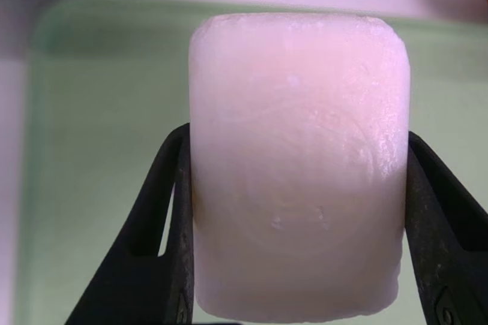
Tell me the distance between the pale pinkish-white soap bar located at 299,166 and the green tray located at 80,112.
Around 201 millimetres

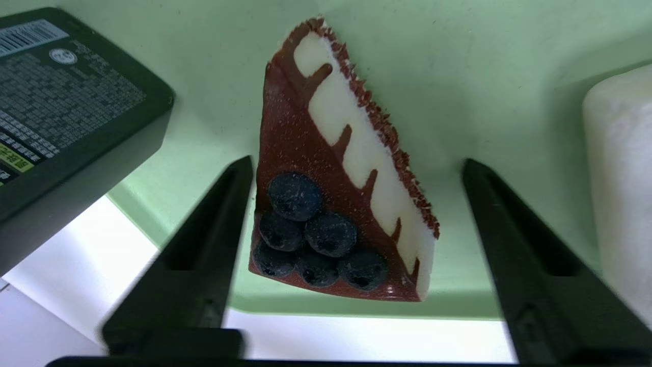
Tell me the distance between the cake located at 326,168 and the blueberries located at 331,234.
Around 20 millimetres

